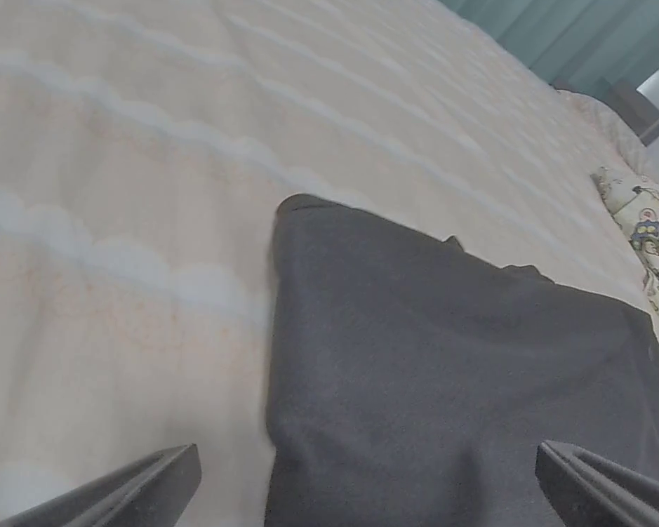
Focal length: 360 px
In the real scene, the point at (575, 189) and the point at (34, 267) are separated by 56 cm, point to point.
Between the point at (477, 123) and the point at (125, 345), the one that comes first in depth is the point at (125, 345).
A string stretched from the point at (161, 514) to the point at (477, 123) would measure 42 cm.
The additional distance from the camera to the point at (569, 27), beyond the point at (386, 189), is 98 cm.
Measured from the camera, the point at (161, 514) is 7 cm away.
